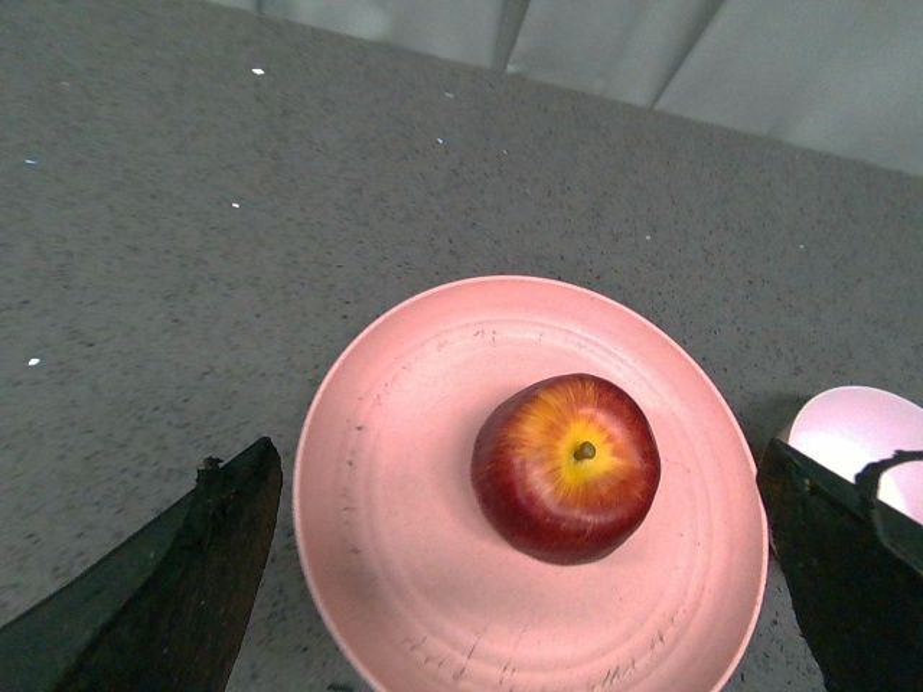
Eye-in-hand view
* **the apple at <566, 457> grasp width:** 7.6 centimeters.
